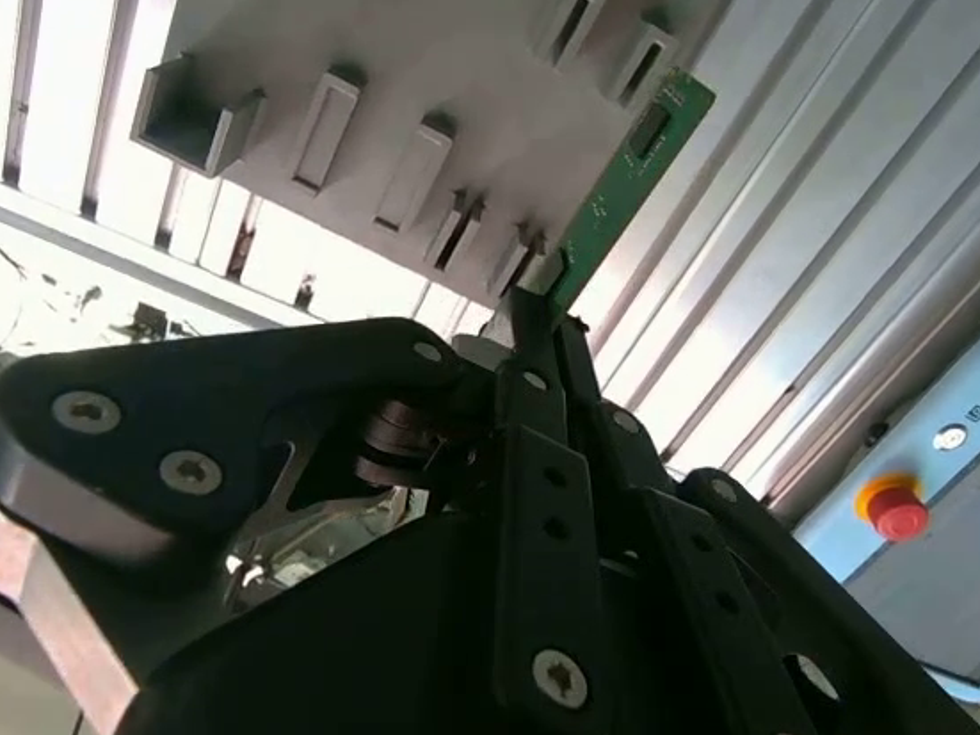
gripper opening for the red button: 0.03 meters
